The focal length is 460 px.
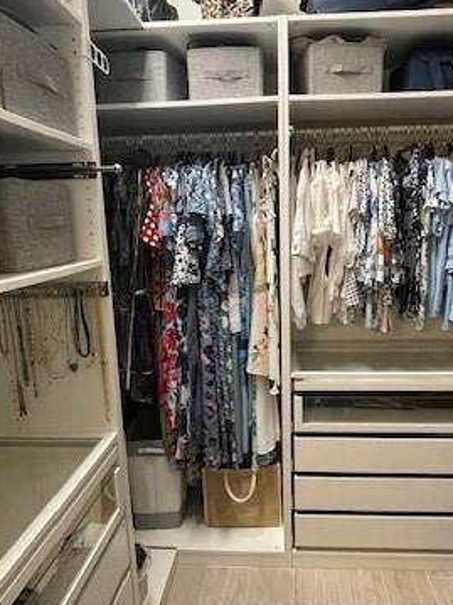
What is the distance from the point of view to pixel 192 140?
1996 mm

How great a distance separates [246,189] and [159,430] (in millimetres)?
1133

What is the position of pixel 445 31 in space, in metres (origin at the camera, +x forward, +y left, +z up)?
(1.64, -0.80, 0.99)

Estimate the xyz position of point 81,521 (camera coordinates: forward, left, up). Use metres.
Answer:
(1.18, 0.36, -0.56)

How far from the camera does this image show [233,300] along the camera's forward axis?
179cm

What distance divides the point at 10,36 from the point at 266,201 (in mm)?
964

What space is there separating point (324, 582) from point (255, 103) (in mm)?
1887

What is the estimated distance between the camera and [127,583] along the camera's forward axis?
4.59ft

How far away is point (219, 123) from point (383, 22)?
0.72 m

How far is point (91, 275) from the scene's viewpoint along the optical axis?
4.35ft

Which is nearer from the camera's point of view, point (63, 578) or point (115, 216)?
point (63, 578)

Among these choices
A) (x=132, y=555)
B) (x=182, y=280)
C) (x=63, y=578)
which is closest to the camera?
(x=63, y=578)

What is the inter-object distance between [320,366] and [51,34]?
1.47 m

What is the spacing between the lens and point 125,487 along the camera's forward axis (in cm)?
142

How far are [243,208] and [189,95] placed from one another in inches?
18.6

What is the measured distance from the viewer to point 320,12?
1611 millimetres

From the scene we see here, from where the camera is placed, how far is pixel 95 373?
4.43ft

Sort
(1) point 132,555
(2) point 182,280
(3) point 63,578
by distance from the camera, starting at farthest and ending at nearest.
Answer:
(2) point 182,280 > (1) point 132,555 > (3) point 63,578

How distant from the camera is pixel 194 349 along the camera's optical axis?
1833 millimetres

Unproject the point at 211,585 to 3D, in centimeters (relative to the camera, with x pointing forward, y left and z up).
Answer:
(184, 6, -116)

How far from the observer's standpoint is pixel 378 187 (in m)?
1.68

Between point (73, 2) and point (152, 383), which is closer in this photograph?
point (73, 2)

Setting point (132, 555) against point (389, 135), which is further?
point (389, 135)
